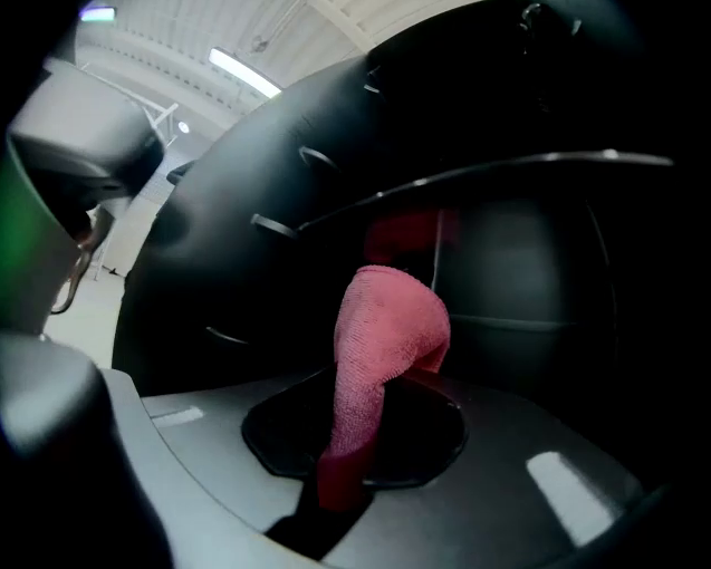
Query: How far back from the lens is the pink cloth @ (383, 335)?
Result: About 8.2 cm.
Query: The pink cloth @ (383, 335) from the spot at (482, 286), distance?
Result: Roughly 23.0 cm.
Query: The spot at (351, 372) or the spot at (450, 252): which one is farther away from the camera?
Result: That would be the spot at (450, 252).
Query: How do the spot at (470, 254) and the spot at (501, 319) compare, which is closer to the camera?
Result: The spot at (501, 319).
